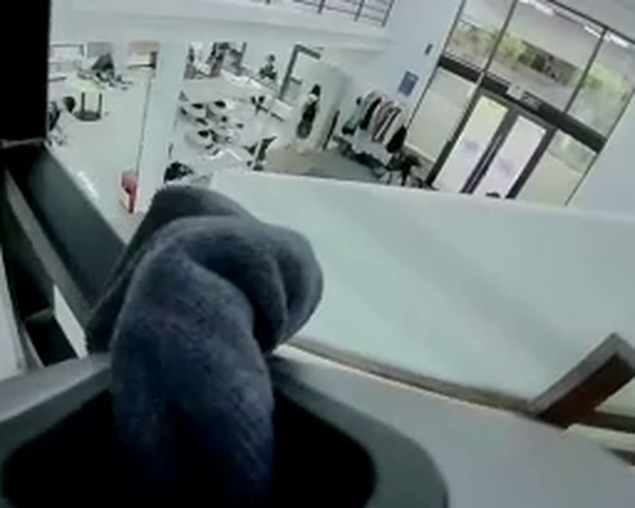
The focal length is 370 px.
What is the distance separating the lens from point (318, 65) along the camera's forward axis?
7.474 meters

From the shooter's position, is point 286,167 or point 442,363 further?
point 286,167

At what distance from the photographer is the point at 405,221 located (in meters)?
1.675

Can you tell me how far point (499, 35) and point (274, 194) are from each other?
6.403 meters

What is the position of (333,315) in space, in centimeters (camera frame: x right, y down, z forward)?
(8.8, 32.5, 204.9)

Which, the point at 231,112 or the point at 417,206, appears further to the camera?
the point at 231,112

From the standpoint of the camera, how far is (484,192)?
7.363 meters

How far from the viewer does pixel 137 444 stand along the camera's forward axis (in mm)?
81

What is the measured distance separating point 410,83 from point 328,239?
6223 mm

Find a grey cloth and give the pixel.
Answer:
[202, 293]

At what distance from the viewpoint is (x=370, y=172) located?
25.045 feet

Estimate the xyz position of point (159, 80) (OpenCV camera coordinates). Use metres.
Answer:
(-1.580, -1.791, 3.331)

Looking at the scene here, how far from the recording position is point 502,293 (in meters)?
1.551

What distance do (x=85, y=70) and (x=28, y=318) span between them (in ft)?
25.469

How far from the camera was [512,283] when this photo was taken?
1.519 m

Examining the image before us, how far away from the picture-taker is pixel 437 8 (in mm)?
6088

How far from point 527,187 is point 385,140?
2808mm

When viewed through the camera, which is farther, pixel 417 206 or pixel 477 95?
pixel 477 95
